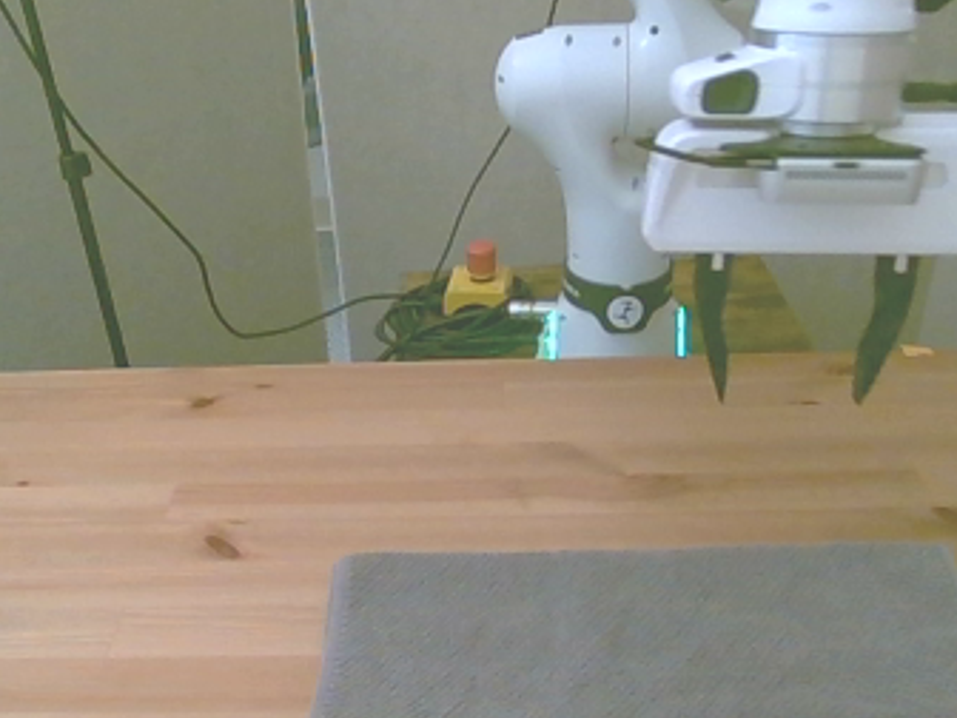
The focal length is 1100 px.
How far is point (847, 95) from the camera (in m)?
0.589
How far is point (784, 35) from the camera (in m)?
0.606
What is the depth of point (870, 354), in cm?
68.4
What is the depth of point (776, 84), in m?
0.596
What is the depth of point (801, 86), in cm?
59.2
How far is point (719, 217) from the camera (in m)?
0.649
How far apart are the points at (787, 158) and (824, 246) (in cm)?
5.8
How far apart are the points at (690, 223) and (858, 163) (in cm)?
9.9
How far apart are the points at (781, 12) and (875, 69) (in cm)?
5.8
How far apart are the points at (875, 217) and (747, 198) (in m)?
0.075
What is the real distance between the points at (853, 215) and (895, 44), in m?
0.097
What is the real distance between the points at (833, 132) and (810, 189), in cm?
3.7
